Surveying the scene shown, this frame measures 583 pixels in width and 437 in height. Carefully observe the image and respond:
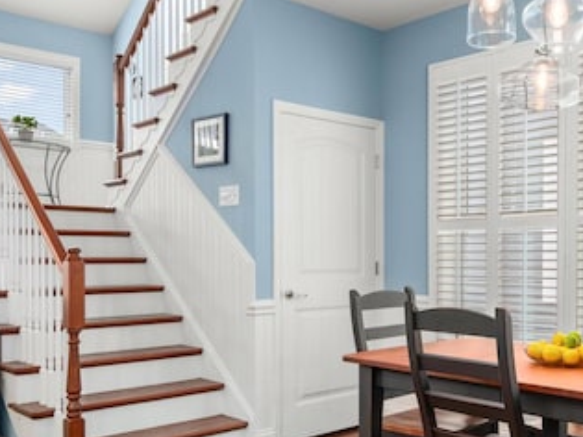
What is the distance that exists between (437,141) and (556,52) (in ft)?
7.06

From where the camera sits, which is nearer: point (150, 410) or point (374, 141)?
point (150, 410)

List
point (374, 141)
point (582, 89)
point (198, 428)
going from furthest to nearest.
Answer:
1. point (374, 141)
2. point (198, 428)
3. point (582, 89)

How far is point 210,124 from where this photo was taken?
4.90m

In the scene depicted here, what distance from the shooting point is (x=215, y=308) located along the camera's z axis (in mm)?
4745

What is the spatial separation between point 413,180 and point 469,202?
542 millimetres

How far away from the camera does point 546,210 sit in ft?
13.1

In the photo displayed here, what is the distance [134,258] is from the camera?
17.5 feet

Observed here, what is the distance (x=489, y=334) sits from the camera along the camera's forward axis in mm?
2210

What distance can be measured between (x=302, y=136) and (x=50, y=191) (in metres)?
2.92

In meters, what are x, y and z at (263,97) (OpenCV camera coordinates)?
(-0.16, -0.75, 4.59)

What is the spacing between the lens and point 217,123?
15.8 ft

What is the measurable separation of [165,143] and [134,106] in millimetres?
959

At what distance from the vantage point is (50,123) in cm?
737

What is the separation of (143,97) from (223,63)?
1.33 m

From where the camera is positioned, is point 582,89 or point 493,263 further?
point 493,263

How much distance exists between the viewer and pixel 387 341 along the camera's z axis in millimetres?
4969

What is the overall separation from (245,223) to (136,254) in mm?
1321

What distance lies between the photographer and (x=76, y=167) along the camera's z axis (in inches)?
284

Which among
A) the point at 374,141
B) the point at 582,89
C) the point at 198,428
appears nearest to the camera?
the point at 582,89

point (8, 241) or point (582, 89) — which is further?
point (8, 241)

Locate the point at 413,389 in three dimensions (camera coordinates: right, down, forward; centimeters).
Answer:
(48, 67, 273)

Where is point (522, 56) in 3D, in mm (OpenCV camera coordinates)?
(1384, -974, 4193)
